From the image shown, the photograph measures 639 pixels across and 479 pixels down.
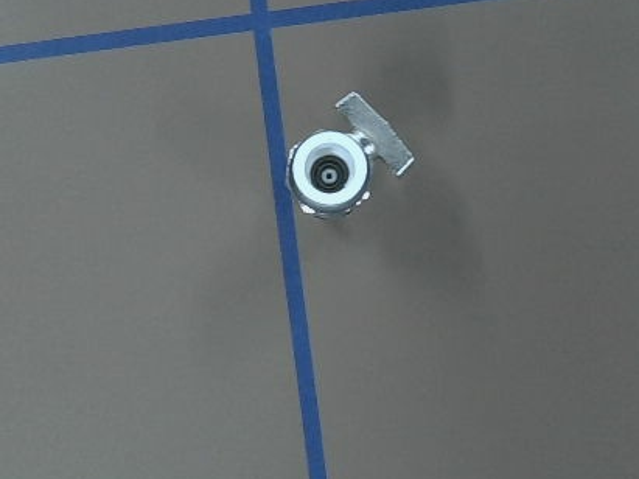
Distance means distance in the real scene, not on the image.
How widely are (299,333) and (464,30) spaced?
0.200 meters

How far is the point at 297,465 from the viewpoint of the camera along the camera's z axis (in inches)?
16.49

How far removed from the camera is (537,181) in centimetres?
41.7

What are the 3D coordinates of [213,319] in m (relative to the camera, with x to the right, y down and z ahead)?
(-0.061, 0.046, 0.418)

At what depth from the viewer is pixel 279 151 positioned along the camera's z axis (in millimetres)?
417

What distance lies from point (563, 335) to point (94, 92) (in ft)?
1.003

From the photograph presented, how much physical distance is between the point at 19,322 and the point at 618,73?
1.232 feet

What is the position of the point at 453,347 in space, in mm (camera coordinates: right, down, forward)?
(77, 62, 418)

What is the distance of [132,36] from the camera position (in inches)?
16.40

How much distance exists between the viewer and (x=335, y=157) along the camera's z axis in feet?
1.098

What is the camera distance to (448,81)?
41.7cm

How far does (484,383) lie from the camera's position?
1.372 feet

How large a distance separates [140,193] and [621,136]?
0.281m

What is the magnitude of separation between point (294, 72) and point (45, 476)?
27.3cm

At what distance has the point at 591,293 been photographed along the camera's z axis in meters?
0.418

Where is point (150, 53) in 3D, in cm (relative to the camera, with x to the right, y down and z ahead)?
(-9.8, -10.8, 41.7)

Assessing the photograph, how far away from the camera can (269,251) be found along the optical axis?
0.418m

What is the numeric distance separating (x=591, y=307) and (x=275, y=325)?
183 millimetres
